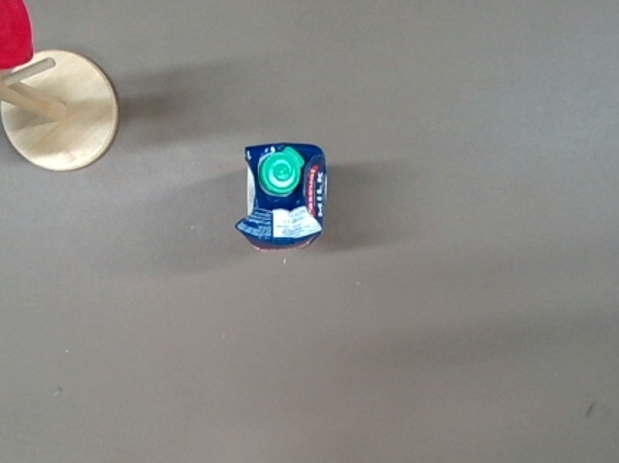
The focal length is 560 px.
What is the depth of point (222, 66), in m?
0.593
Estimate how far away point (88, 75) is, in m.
0.589
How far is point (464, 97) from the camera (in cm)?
59.2
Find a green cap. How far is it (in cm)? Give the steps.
Pixel: (278, 168)
Edges: (260, 183), (304, 161)
Span in the image = sqrt((304 - 260)**2 + (183 - 161)**2) = 49 px
Real span ~ 3.7 cm
Distance = focal length * real span / span in the image = 560 * 3.7 / 49 = 42.3 cm
